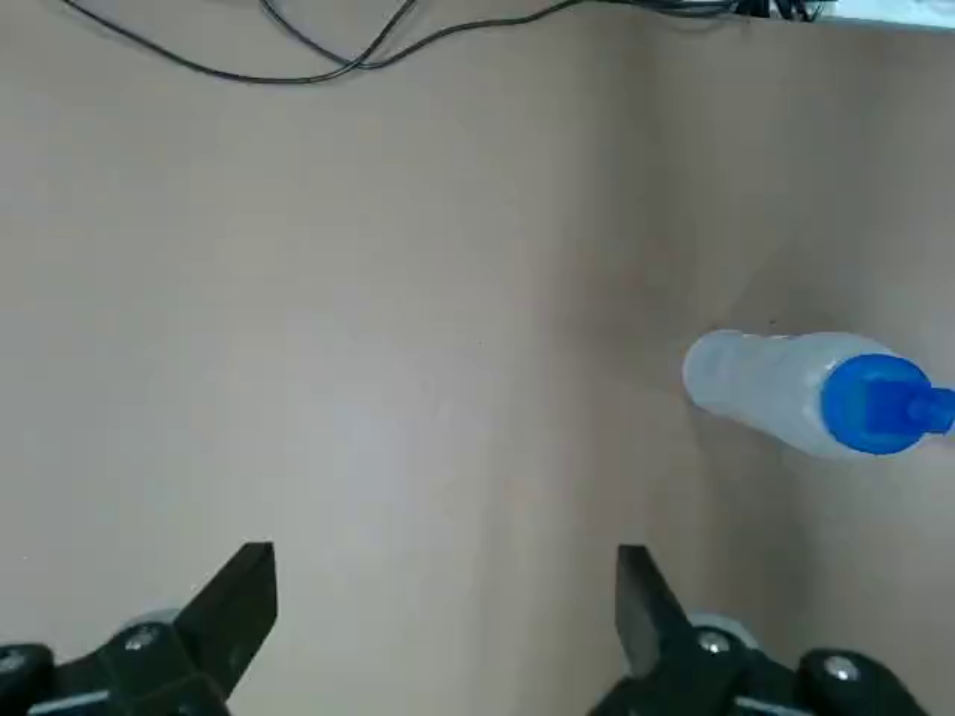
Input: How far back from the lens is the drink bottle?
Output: 15.2 inches
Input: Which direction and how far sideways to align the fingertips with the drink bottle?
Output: right by 8.6 inches
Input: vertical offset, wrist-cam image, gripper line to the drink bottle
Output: up by 0.1 inches
